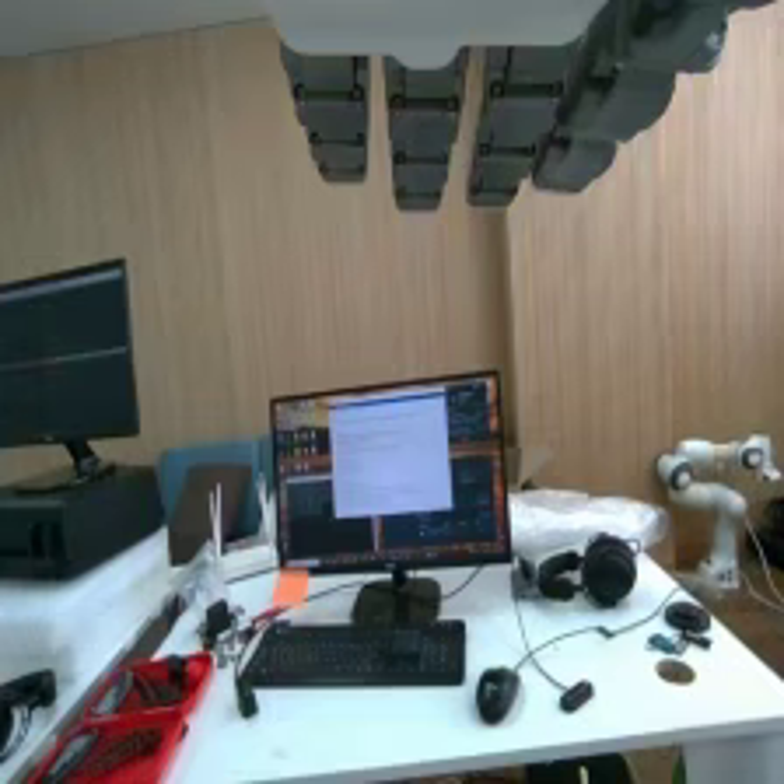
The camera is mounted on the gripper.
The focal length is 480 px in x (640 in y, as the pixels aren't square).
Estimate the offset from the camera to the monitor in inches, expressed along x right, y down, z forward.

(0.0, 6.1, 43.1)

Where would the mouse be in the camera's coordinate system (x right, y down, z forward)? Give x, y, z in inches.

(6.4, 14.7, 31.0)

